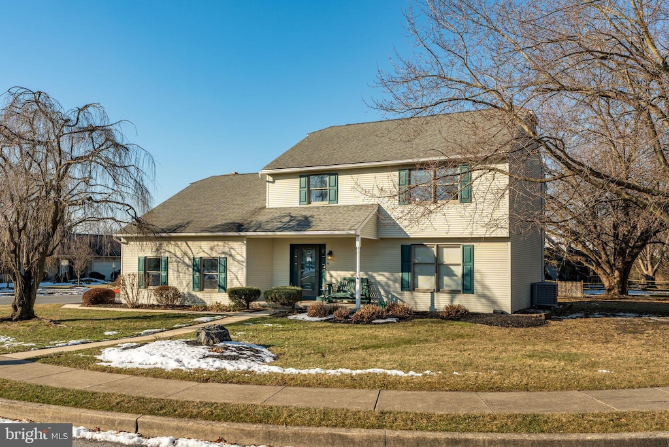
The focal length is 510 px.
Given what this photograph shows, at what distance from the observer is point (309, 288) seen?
1964cm

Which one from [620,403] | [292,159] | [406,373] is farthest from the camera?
[292,159]

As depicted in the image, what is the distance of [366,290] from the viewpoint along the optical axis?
1778 centimetres

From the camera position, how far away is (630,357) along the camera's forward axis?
32.6 feet

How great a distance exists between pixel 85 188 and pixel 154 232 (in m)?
3.34

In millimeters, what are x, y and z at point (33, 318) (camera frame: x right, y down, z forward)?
(-9016, 2839, 15336)

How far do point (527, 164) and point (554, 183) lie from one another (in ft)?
4.77

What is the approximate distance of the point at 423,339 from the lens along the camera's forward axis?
39.3 feet

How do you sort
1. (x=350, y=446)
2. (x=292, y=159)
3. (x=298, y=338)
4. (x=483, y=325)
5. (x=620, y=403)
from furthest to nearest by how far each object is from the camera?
(x=292, y=159) → (x=483, y=325) → (x=298, y=338) → (x=620, y=403) → (x=350, y=446)

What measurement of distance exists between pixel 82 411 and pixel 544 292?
16.6 m

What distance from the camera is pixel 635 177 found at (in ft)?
42.6

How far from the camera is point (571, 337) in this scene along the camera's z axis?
12.6m

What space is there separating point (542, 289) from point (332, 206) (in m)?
8.35

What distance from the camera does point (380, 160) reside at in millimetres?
17797

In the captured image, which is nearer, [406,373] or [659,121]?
[406,373]

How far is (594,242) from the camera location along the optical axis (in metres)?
27.1

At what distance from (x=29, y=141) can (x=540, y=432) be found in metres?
14.1

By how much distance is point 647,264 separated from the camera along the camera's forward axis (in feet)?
125

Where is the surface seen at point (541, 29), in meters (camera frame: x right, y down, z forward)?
(4.66, -4.36, 11.53)

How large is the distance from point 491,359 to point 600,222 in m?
15.5

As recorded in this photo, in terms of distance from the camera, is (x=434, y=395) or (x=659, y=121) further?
(x=659, y=121)

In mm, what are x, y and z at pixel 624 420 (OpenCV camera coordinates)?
(3320, 2253, 5863)

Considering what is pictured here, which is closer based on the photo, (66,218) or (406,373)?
(406,373)
